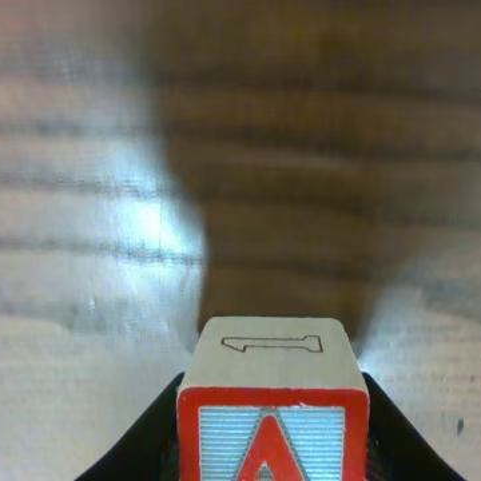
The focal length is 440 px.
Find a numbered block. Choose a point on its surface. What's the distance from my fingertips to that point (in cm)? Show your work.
Where the fingertips would meet: at (265, 394), depth: about 9.5 cm
Numbered block: at (273, 400), depth: about 6.8 cm
Forward = object depth - fingertip depth = 6.8 - 9.5 = -2.7 cm
Right of the fingertips: about 0.2 cm
Down from the fingertips: about -0.9 cm
Total distance = sqrt(forward^2 + right^2 + down^2) = sqrt((-2.7)^2 + 0.2^2 + (-0.9)^2) = 2.9 cm
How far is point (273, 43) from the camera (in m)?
0.065
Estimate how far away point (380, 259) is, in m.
0.085
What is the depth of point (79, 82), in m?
0.070
